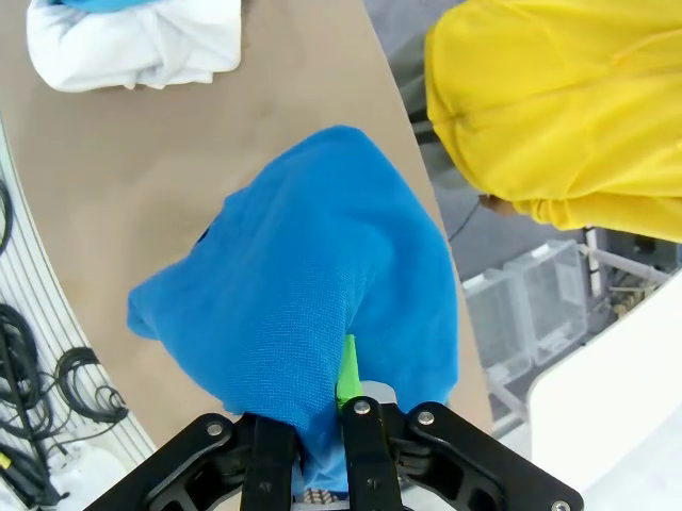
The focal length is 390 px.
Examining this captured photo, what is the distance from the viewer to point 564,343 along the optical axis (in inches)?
67.49

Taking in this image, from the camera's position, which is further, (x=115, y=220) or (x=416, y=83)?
(x=416, y=83)

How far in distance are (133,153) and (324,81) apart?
292 mm

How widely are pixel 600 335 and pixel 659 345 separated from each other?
1.085 ft

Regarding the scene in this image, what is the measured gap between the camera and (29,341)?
23.98 inches

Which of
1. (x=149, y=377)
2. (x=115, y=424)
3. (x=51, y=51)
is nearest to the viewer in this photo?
(x=51, y=51)

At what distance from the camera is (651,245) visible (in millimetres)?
1517

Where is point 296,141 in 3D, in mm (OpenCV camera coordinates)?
(-62, -178, 529)

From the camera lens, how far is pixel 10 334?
1.912 feet

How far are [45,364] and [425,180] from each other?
2.716 ft

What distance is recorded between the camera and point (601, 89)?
1.144ft

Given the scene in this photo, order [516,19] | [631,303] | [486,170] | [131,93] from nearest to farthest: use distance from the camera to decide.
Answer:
[516,19] → [131,93] → [486,170] → [631,303]

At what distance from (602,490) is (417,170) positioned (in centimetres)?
165.3

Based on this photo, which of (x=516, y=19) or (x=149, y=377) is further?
(x=149, y=377)

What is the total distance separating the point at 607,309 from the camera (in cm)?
190.2

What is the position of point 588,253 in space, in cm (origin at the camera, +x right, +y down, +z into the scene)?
(128.0, -6.6, 172.5)

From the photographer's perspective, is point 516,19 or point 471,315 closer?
point 516,19

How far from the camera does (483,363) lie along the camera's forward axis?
1.731 m

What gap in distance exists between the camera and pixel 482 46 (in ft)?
1.599

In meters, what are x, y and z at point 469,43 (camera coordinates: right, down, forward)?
(0.199, -0.346, 0.510)

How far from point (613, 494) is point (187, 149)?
6.251 ft

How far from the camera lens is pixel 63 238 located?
480mm

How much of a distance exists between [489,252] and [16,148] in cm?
169.7
